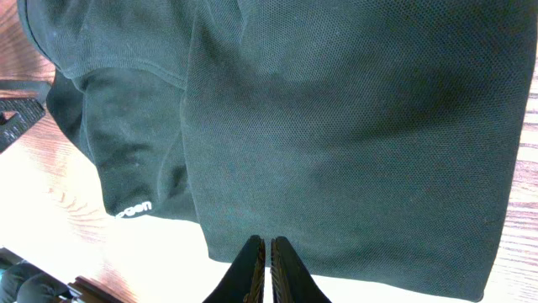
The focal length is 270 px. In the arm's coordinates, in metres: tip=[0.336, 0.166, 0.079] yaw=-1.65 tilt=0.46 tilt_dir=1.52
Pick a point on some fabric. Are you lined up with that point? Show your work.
Fabric: at (308, 121)
Spot straight below the gripper: (318, 173)
Offset right in the image ≈ -0.007 m
Offset up in the image ≈ 0.027 m
Image right, in the arm's axes = (cos(yaw), sin(yaw)) = (cos(-1.65), sin(-1.65)) = (-0.079, -0.997)
Image up, in the arm's axes = (-sin(yaw), cos(yaw)) = (0.997, -0.079)
Move = offset right × image right + offset up × image up = -0.007 × (-0.079, -0.997) + 0.027 × (0.997, -0.079) = (0.027, 0.005) m
New position = tip + move = (0.336, 0.166) + (0.027, 0.005) = (0.363, 0.171) m
Distance to move = √(0.027² + 0.005²) = 0.027 m
Lined up (within 0.02 m)? 0.027 ≥ 0.02, so no
